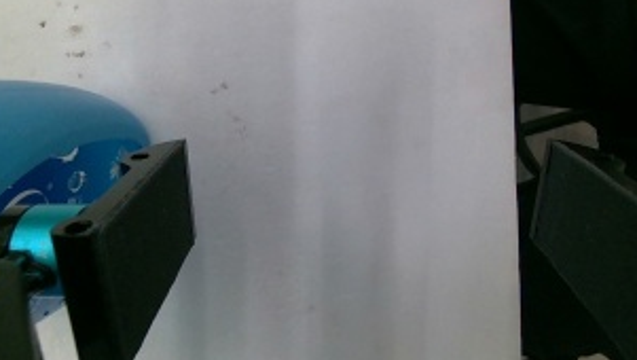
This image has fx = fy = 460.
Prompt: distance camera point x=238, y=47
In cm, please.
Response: 19.2

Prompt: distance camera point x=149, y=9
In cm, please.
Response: 19.2

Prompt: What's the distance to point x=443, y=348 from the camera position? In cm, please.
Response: 20.0

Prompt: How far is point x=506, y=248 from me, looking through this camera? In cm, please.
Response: 19.5

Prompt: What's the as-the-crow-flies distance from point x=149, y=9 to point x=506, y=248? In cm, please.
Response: 18.3

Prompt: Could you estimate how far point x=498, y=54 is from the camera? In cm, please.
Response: 18.7

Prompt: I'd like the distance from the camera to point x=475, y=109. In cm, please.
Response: 18.9

